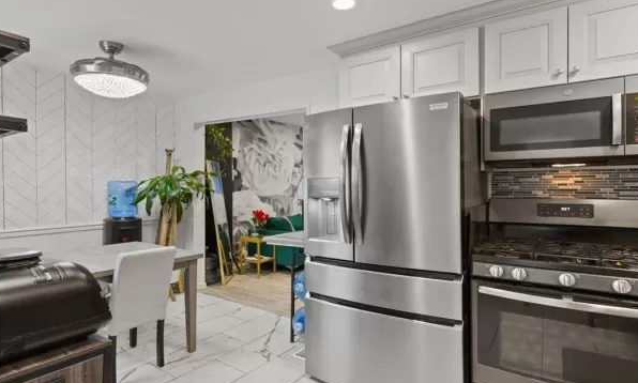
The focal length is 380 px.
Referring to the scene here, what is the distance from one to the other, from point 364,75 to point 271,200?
4.05m

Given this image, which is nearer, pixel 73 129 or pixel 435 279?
pixel 435 279

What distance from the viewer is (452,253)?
6.70ft

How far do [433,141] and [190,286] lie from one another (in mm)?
2052

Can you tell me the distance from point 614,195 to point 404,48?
4.98 ft

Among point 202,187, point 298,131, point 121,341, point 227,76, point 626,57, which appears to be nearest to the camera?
point 626,57

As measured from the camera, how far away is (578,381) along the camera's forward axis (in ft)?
6.08

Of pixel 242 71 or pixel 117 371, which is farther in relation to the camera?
pixel 242 71

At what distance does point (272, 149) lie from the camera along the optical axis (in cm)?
652

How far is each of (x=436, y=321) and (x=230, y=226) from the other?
4.21m

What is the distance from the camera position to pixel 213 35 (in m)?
2.75

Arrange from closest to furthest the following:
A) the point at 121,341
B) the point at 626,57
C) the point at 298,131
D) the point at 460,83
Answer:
the point at 626,57
the point at 460,83
the point at 121,341
the point at 298,131

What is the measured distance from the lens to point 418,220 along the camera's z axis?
2.13 metres

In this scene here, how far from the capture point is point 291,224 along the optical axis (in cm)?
596

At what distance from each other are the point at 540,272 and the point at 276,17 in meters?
2.09

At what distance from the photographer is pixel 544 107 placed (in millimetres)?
2127

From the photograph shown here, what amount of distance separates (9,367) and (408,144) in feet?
6.23

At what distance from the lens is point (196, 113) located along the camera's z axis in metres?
4.57

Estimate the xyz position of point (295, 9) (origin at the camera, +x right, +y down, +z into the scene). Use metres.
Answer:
(-0.15, -1.13, 2.32)

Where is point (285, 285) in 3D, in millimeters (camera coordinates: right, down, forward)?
(-454, 1233, 5044)

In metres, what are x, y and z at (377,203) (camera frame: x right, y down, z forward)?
(0.34, 0.07, 2.25)

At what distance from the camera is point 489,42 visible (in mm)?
2270

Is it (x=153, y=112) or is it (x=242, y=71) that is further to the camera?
(x=153, y=112)
